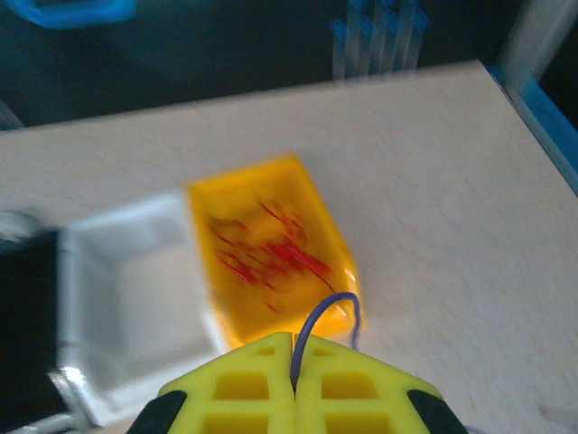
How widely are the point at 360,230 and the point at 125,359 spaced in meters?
0.280

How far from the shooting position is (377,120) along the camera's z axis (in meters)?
0.501

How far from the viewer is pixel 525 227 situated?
1.287 ft

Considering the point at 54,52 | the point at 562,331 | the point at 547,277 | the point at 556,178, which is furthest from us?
the point at 54,52

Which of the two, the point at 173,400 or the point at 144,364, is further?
the point at 144,364

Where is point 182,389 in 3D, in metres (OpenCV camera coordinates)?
(-0.020, 0.031, 0.065)

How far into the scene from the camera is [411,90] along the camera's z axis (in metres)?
0.530

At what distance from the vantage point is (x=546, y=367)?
315 millimetres

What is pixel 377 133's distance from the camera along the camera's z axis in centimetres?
48.7

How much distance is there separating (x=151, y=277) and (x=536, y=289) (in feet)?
1.327

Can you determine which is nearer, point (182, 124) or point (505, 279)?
point (505, 279)

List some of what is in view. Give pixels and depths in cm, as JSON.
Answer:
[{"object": "white bin", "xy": [136, 289], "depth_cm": 38.3}, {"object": "yellow bin", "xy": [200, 244], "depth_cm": 31.7}]

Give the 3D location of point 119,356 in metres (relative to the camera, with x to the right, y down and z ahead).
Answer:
(-0.168, 0.134, 0.346)

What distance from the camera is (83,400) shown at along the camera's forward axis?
28.6cm

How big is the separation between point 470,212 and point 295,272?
0.710ft

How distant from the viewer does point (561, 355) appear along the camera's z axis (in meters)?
0.319

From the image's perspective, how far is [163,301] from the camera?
373mm

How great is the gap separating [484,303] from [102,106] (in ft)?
1.877
